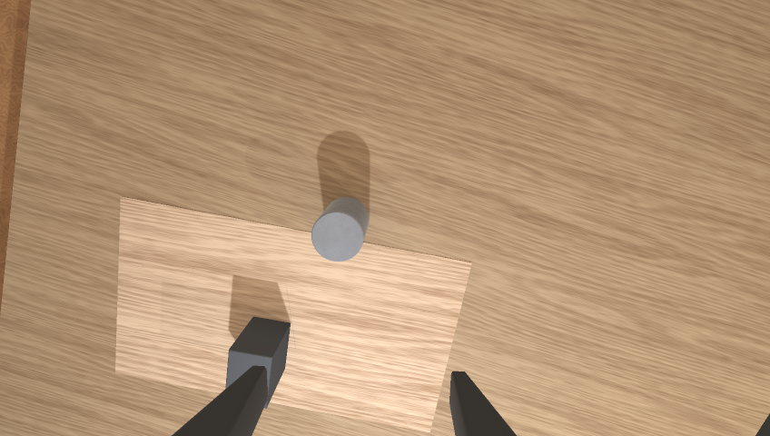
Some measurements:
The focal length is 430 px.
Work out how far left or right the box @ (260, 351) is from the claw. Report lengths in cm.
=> 13 cm left
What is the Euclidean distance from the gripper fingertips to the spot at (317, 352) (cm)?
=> approximately 39 cm
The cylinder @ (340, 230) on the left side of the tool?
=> yes
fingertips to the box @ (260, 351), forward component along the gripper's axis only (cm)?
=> approximately 26 cm
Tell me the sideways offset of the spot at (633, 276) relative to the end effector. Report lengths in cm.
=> 28 cm right
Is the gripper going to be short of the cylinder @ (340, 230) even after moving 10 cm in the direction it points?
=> yes
